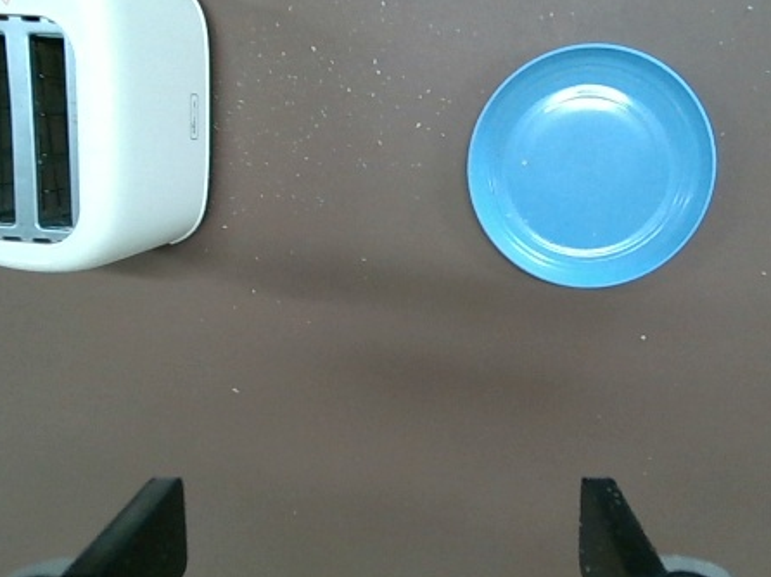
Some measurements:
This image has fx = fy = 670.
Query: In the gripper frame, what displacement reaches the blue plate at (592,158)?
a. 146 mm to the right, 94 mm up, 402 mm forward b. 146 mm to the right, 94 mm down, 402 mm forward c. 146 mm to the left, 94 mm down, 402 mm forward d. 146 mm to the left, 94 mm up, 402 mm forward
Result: a. 146 mm to the right, 94 mm up, 402 mm forward
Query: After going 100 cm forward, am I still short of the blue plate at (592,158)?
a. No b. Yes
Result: a. No
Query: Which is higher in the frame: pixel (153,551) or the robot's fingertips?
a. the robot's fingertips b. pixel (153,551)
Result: a. the robot's fingertips
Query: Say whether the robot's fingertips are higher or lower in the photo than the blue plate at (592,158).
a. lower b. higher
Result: a. lower
